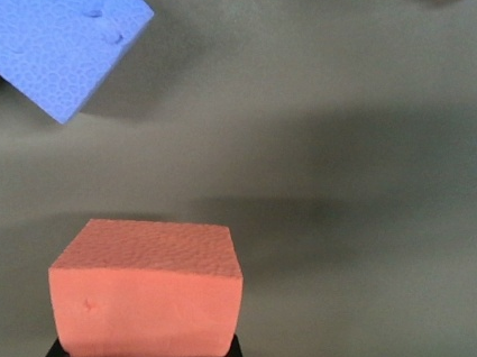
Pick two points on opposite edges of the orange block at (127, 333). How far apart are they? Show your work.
Actual span ≈ 5.3 cm
Endpoints: (57, 329), (230, 339)
Span in pixels = sqrt((230 - 57)^2 + (339 - 329)^2) = 173 px
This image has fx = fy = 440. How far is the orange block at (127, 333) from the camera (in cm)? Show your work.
Depth = focal length * actual span / span in pixels = 440 * 5.3 / 173 = 13.5 cm
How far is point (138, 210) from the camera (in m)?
0.26
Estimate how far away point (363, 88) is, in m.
0.25
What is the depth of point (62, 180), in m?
0.25
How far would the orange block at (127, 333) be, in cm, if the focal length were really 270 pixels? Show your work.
Depth = focal length * actual span / span in pixels = 270 * 5.3 / 173 = 8.3 cm
